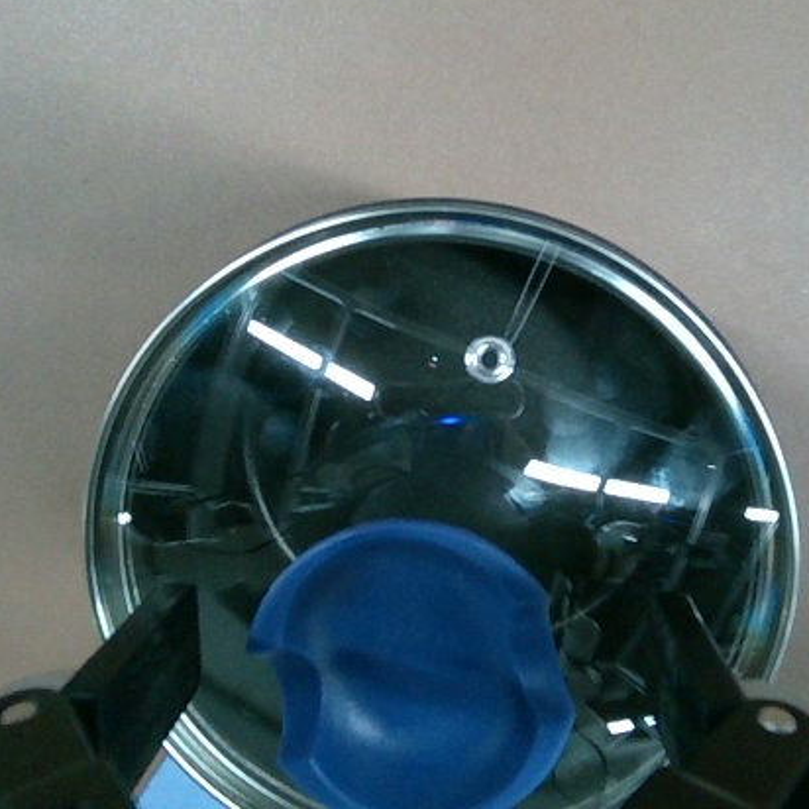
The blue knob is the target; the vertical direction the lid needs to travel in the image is down.
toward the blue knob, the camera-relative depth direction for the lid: closer
